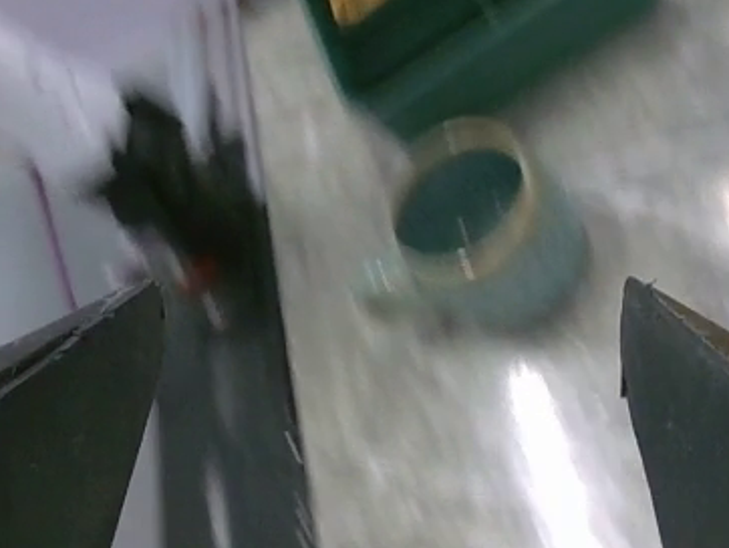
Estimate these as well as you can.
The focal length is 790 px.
Find the depth of point [37, 508].
=> about 10.7 centimetres
Is the distance from the camera to point [409, 512] greater than the distance to point [315, 301]?
=> nope
Which has the larger distance to the camera, point [150, 192] or point [433, 184]?
=> point [150, 192]
If I'm looking through this camera, how far away is point [73, 369]?
=> about 11.5 centimetres
What distance separates point [37, 508] from point [220, 210]?
=> about 53.6 centimetres
What's the depth of point [220, 210] in this frame?
=> about 63.2 centimetres
